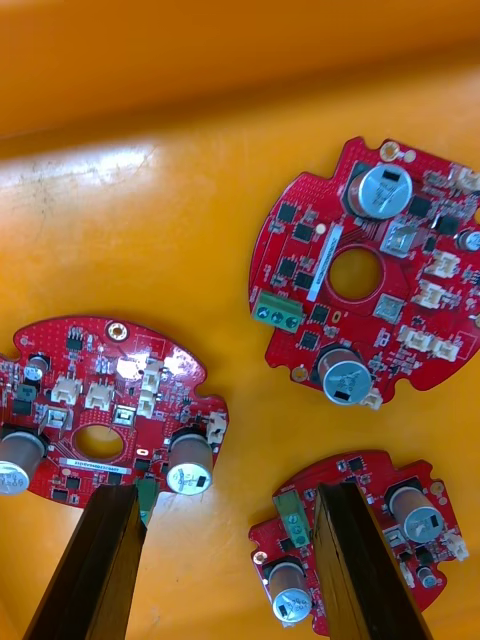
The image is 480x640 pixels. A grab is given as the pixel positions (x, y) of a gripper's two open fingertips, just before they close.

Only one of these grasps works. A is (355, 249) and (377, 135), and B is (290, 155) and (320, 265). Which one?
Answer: A

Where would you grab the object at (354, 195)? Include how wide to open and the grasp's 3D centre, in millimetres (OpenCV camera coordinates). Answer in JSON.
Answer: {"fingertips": [[362, 136], [382, 251]], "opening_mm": 38, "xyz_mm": [47, -38, 130]}

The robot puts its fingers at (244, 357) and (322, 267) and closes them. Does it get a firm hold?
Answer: Yes

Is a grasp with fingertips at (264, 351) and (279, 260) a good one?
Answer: Yes

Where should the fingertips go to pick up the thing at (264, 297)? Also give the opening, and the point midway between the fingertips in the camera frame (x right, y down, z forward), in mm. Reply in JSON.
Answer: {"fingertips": [[263, 347], [288, 265]], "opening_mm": 31, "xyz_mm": [16, -1, 141]}

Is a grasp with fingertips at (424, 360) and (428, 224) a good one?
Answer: No

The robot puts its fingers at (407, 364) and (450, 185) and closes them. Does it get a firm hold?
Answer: No

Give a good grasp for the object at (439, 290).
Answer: [[392, 267], [470, 291]]

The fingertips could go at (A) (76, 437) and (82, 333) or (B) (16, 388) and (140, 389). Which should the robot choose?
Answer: A

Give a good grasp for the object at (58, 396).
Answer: [[81, 421], [88, 355]]

